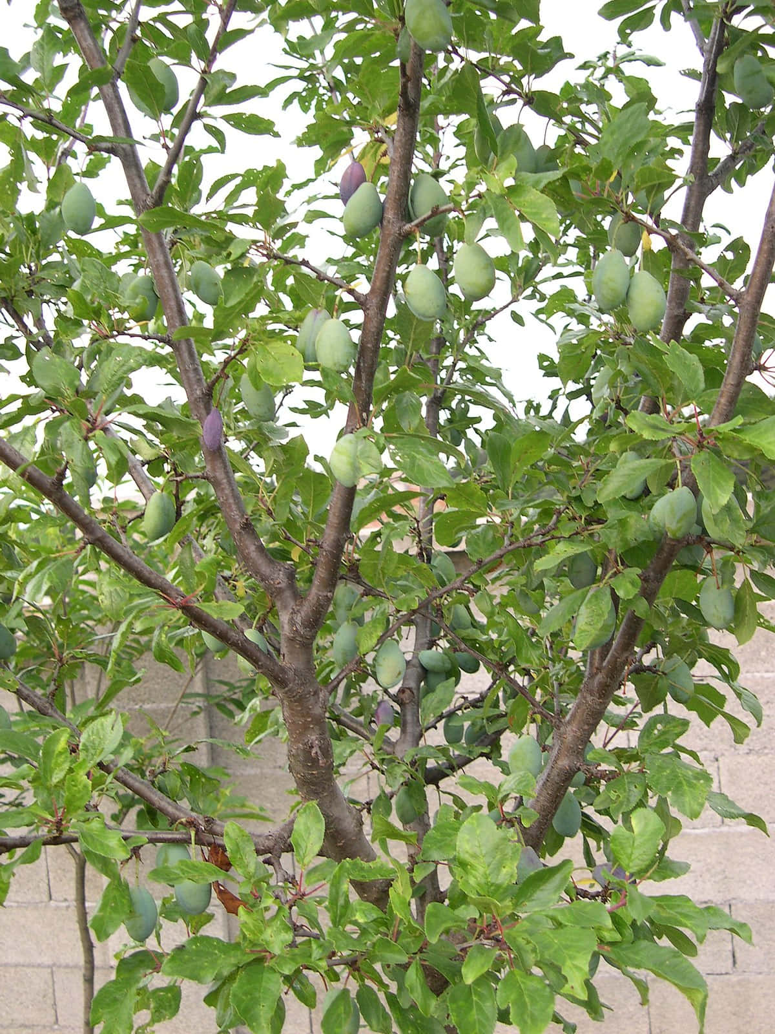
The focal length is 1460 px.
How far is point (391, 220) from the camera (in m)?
1.207
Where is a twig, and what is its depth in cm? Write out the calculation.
Position in the image: (147, 795)
Edge pixels: (17, 694), (281, 853)
Size in pixels = sqrt((281 - 17)^2 + (853 - 694)^2) = 308 px
Real size: about 29.6 cm
Distance from the camera = focal length * real size / size in pixels = 1460 * 29.6 / 308 = 140.3 cm
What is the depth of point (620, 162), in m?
1.190
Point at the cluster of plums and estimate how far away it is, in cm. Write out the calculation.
Position in the image: (420, 207)
Edge pixels: (345, 170), (478, 300)
Size in pixels = sqrt((478 - 345)^2 + (300 - 170)^2) = 186 px
Real size: about 15.5 cm
Distance from the camera = focal length * real size / size in pixels = 1460 * 15.5 / 186 = 121.7 cm
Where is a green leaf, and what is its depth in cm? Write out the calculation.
Position in the image: (485, 857)
Edge pixels: (475, 815), (496, 899)
Size in pixels = sqrt((496 - 475)^2 + (899 - 815)^2) = 87 px
Real size: about 6.4 cm
Distance from the camera = focal length * real size / size in pixels = 1460 * 6.4 / 87 = 107.4 cm
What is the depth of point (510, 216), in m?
1.067
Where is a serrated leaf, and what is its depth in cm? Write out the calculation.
Position in the image: (203, 960)
Edge pixels: (161, 967), (244, 954)
Size in pixels = sqrt((244 - 161)^2 + (967 - 954)^2) = 84 px
Real size: about 6.4 cm
Distance from the camera = focal length * real size / size in pixels = 1460 * 6.4 / 84 = 111.2 cm
